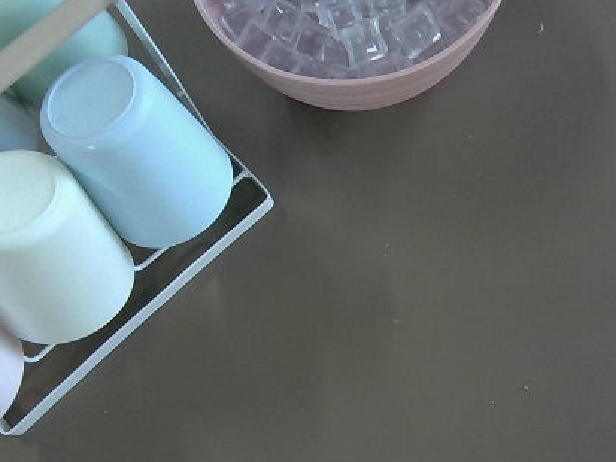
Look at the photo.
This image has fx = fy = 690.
**Question:** Which of these is closer to the viewer: point (440,114) or point (0,240)?
**Answer:** point (0,240)

**Question:** How far back from the lens is point (294,114)?
**Answer:** 495 mm

**Question:** How far from the camera would you say point (473,295) is?
**Answer:** 436 mm

**Question:** From this vantage point, how far off is point (577,413)?
**Answer:** 403 mm

